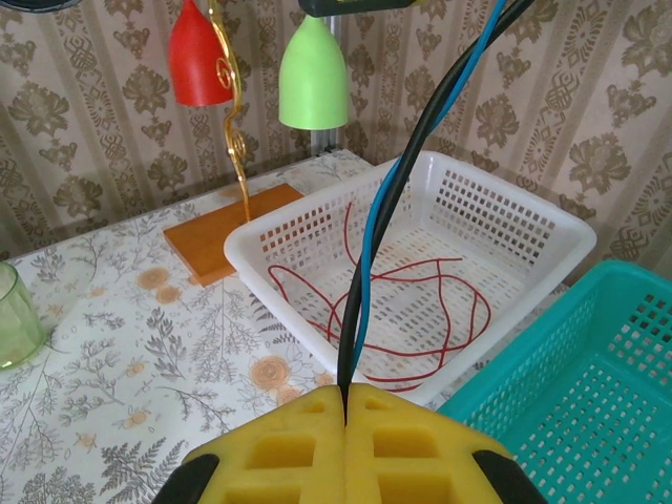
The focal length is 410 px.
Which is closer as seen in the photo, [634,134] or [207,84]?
[634,134]

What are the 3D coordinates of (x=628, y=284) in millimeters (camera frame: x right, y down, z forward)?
(292, 33, 409)

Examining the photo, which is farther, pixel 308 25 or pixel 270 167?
pixel 270 167

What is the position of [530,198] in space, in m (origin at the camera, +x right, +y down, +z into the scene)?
(0.236, -0.065, 0.502)

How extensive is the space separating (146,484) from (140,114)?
0.517 meters

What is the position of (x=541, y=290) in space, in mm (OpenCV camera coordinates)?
(190, 36, 383)

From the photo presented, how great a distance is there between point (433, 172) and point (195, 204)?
37.2cm

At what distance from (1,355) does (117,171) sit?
33.7 centimetres

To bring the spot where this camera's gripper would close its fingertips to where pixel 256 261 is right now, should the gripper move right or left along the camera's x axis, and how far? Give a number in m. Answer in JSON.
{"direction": "left", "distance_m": 0.091}

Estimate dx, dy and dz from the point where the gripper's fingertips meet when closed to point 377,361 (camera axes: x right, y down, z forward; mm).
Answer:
(39, 81, 341)

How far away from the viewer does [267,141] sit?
2.602ft

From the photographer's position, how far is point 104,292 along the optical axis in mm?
507

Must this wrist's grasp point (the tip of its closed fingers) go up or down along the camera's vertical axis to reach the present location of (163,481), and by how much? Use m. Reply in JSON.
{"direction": "down", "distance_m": 0.160}

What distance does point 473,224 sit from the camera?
56.8cm

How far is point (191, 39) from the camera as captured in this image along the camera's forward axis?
504 mm

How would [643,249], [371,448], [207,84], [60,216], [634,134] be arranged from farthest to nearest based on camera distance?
[60,216]
[207,84]
[643,249]
[634,134]
[371,448]

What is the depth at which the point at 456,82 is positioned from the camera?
9.3cm

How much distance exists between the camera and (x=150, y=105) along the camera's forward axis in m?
0.627

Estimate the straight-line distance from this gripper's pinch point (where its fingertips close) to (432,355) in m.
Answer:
0.369

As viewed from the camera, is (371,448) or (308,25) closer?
(371,448)

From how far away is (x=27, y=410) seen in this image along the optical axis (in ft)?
1.276

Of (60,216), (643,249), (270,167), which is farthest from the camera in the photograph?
(270,167)

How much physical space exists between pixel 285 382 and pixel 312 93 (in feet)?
1.014

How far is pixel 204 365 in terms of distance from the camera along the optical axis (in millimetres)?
432

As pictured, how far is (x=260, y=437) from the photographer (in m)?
0.070

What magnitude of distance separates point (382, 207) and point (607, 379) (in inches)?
18.10

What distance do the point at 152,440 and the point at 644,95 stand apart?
58.3 cm
